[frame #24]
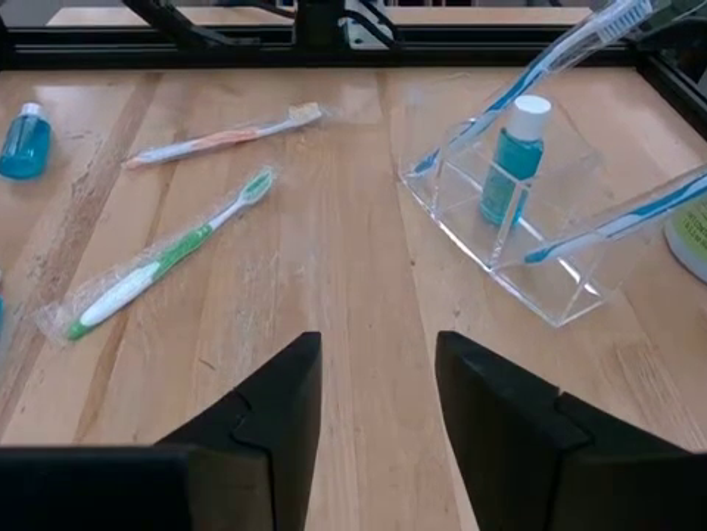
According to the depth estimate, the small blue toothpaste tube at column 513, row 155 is 0.312 m from the camera.
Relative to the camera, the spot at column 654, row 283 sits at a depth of 0.334 m.
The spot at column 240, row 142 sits 0.434 m from the camera.
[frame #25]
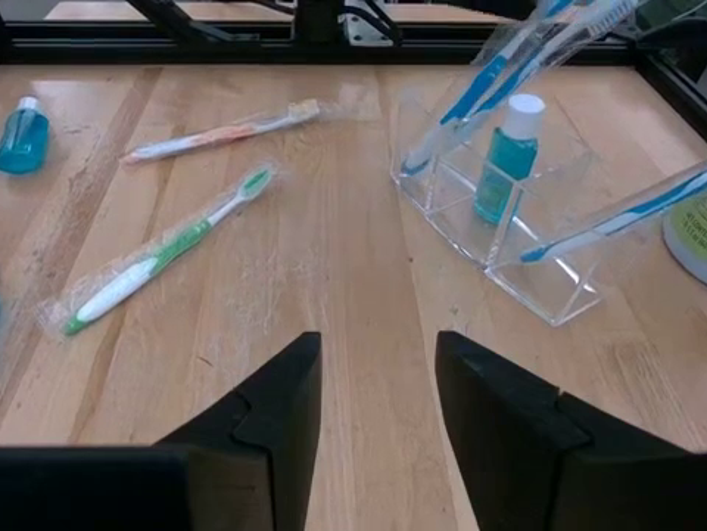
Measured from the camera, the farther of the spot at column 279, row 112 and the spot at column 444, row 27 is the spot at column 444, row 27.
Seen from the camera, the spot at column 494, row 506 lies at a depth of 0.078 m.
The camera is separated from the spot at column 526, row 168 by 0.319 m.
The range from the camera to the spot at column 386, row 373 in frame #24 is 0.278 m.
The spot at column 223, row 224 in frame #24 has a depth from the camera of 0.357 m.
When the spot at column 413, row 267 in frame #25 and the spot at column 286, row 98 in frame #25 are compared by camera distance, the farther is the spot at column 286, row 98 in frame #25.
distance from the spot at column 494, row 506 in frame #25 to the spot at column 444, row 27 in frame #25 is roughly 0.591 m
